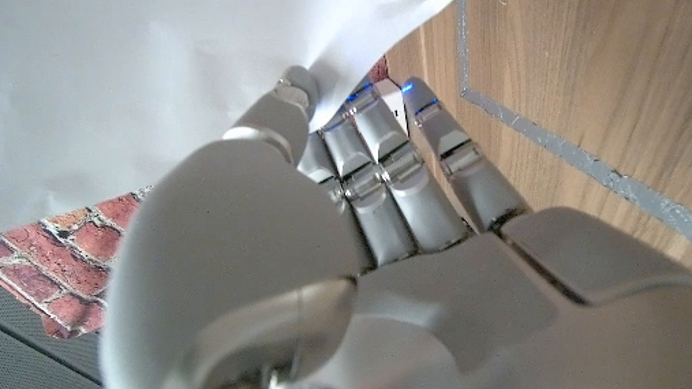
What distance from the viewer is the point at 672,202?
187 millimetres

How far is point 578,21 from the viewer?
0.663 feet

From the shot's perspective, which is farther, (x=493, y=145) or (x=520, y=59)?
(x=493, y=145)

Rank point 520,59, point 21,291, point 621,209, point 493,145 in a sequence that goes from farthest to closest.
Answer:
point 21,291 → point 493,145 → point 520,59 → point 621,209

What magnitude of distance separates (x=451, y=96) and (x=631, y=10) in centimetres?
24.2

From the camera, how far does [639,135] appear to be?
0.191 meters

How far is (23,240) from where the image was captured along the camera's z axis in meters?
0.562

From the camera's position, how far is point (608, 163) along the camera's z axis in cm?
22.0

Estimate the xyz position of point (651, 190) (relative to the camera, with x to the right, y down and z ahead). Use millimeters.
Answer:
(209, -3, 196)

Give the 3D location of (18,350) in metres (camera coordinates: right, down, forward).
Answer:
(-1.319, 0.574, 1.326)

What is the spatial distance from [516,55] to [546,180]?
11.6cm

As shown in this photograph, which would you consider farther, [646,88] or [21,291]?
[21,291]

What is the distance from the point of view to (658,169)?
188mm

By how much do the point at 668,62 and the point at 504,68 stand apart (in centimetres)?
13.7

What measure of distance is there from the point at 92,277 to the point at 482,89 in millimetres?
777

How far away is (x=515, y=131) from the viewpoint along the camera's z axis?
0.307 meters

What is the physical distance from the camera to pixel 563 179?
269 mm
